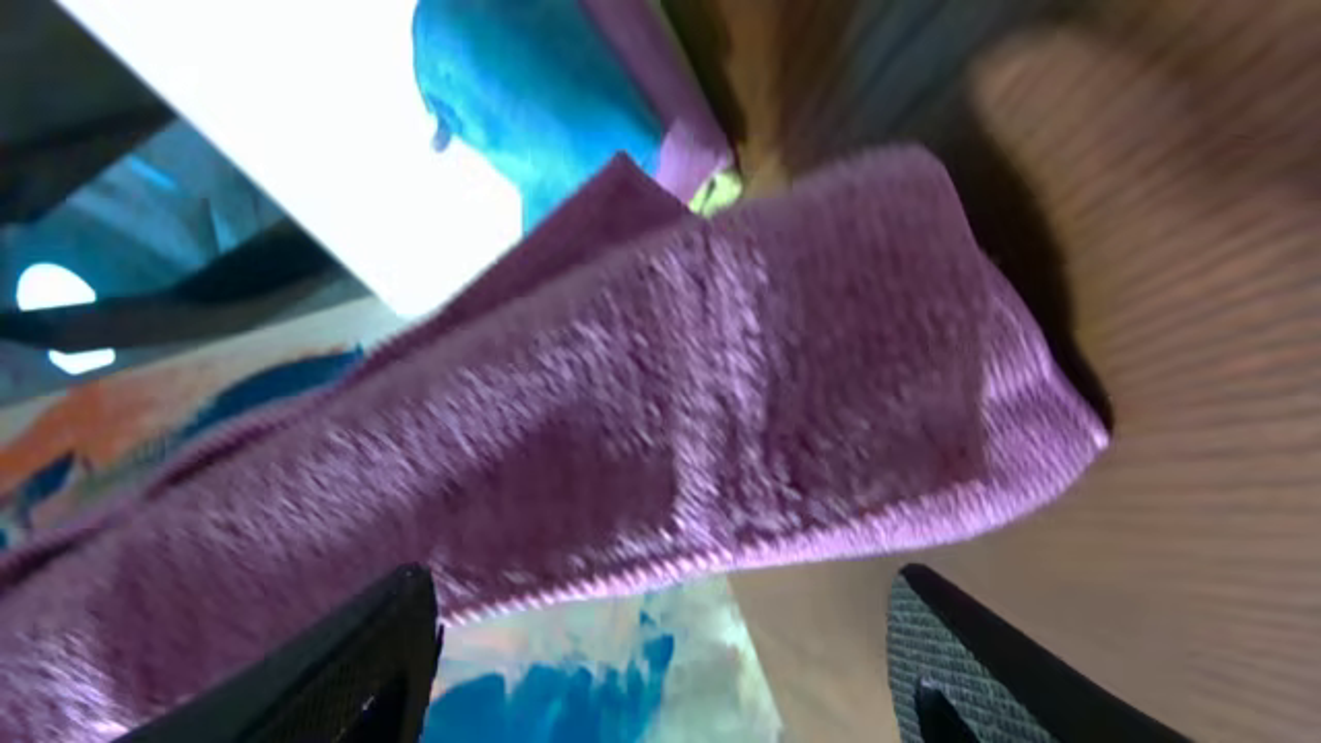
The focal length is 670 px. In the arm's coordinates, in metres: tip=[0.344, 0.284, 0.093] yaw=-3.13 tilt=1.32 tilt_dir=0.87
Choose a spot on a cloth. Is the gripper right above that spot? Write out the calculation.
Cloth: pixel (754, 389)
Where the gripper would land: (1249, 370)
Gap right in the picture ≈ -0.030 m
Gap up in the picture ≈ -0.023 m
Picture right, in the arm's axes = (cos(yaw), sin(yaw)) = (cos(-3.13), sin(-3.13)) = (-1.000, -0.012)
Picture up, in the arm's axes = (-sin(yaw), cos(yaw)) = (0.012, -1.000)
Move = gap right * picture right + gap up * picture up = -0.030 * (-1.000, -0.012) + (-0.023) * (0.012, -1.000) = (0.030, 0.023) m
New position = tip + move = (0.344, 0.284) + (0.030, 0.023) = (0.374, 0.307) m
Length of the move = sqrt(0.030^2 + 0.023^2) = 0.038 m
Lined up (within 0.02 m)? 0.038 >= 0.02, so no
